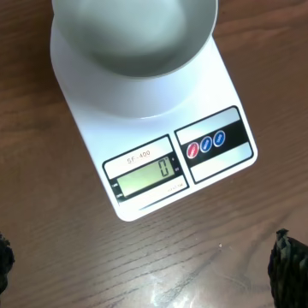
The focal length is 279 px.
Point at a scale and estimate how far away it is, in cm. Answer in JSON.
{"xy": [149, 128], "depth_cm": 25.6}
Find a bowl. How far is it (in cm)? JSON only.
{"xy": [134, 38], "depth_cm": 24.0}
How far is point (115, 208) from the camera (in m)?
0.26
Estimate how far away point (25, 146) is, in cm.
26.3
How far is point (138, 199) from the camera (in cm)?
25.8
